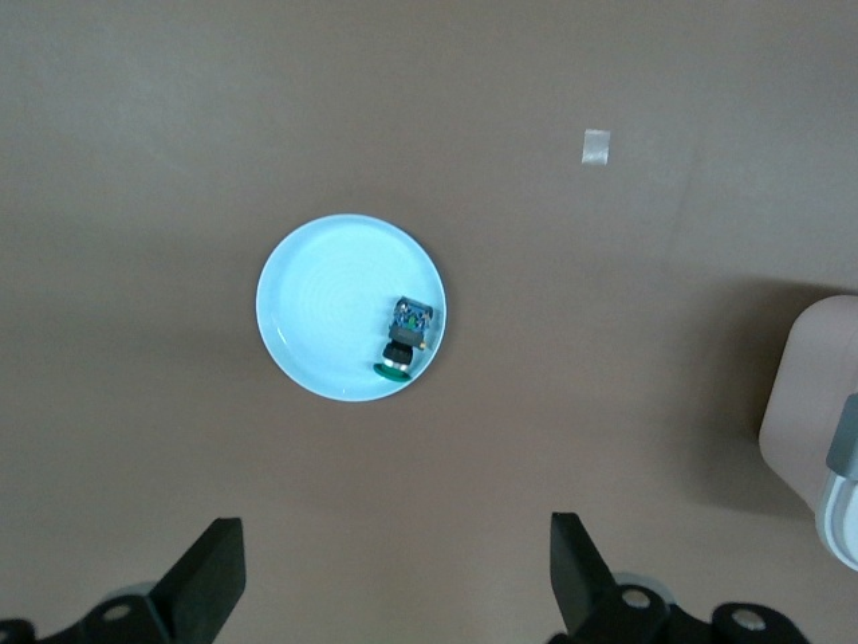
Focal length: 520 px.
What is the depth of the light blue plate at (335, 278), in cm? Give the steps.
Actual size: about 18.3 cm
Edges: (256, 307), (445, 307)
Size in pixels = 445 - 256 = 189 px
Depth = focal length * actual size / size in pixels = 520 * 18.3 / 189 = 50.3 cm
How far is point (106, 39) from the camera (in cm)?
46.4
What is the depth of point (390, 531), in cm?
57.7
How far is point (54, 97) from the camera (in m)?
0.475
